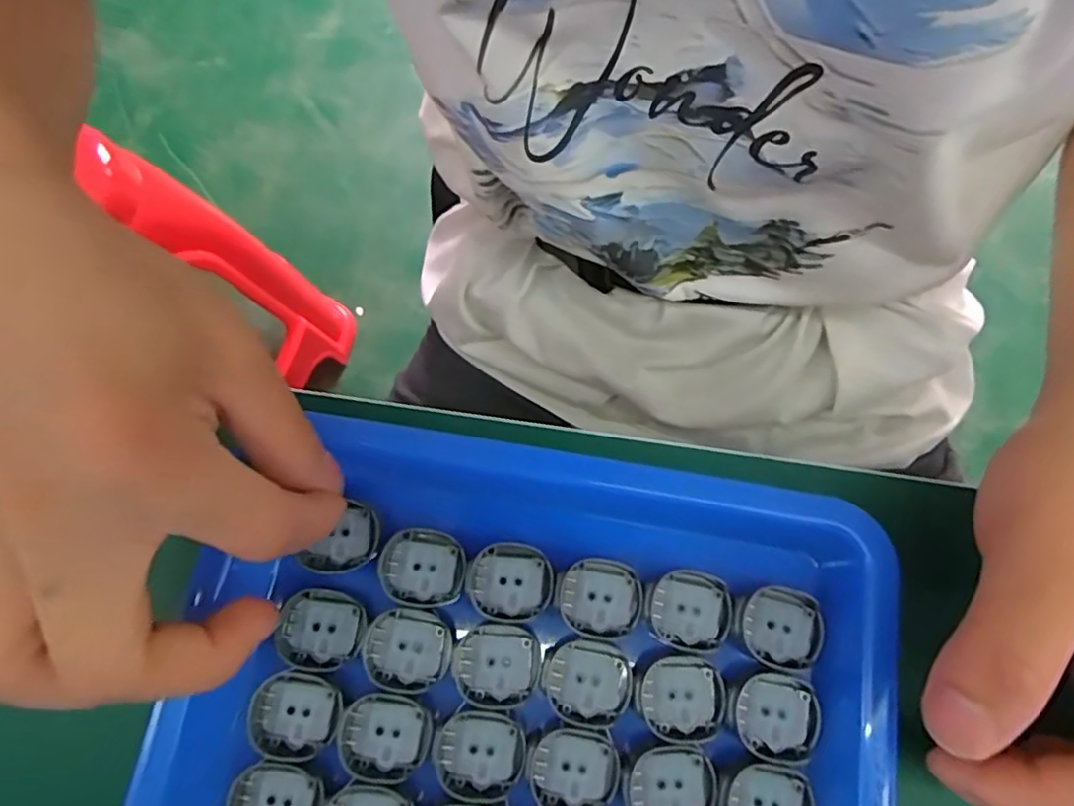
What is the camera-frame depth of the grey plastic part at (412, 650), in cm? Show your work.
Edge pixels: (362, 650), (451, 650)
True size across the line of sight ≈ 2.9 cm
Size in pixels = 451 - 362 = 89 px
Focal length ≈ 630 px
Distance = focal length · true size / size in pixels = 630 · 2.9 / 89 = 20.5 cm
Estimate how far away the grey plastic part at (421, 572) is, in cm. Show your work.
Edge pixels: (378, 566), (465, 566)
True size across the line of sight ≈ 3.0 cm
Size in pixels = 465 - 378 = 87 px
Distance = focal length · true size / size in pixels = 630 · 3.0 / 87 = 21.7 cm
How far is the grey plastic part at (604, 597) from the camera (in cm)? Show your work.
Edge pixels: (557, 597), (641, 597)
True size across the line of sight ≈ 2.8 cm
Size in pixels = 641 - 557 = 84 px
Distance = focal length · true size / size in pixels = 630 · 2.8 / 84 = 21.0 cm
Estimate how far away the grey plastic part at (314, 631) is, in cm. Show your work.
Edge pixels: (275, 632), (363, 631)
True size across the line of sight ≈ 2.9 cm
Size in pixels = √((363 - 275)² + (632 - 631)²) = 88 px
Distance = focal length · true size / size in pixels = 630 · 2.9 / 88 = 20.8 cm
